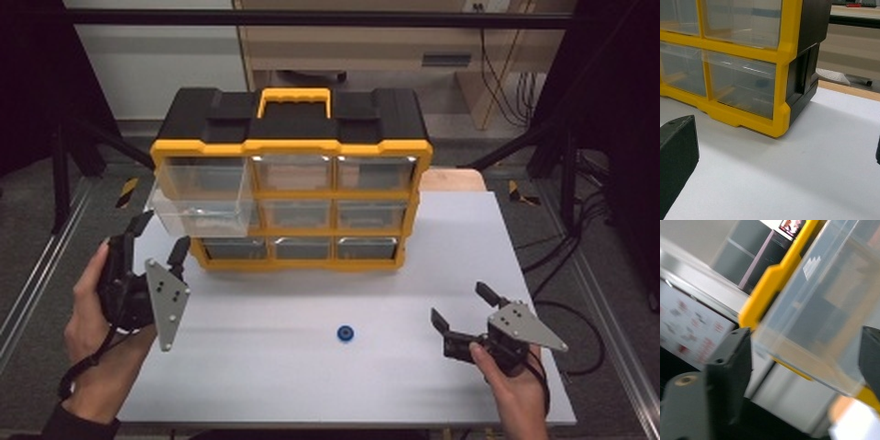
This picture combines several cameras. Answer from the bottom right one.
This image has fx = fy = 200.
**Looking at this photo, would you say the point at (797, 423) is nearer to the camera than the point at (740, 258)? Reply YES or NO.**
YES

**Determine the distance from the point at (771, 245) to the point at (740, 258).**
0.30 m

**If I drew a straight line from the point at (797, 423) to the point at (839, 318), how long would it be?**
1.55 m

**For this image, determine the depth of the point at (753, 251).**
1.83 m

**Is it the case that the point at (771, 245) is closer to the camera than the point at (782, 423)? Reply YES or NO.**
NO

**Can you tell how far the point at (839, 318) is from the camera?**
0.20 m

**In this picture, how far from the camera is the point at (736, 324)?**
1.31 m

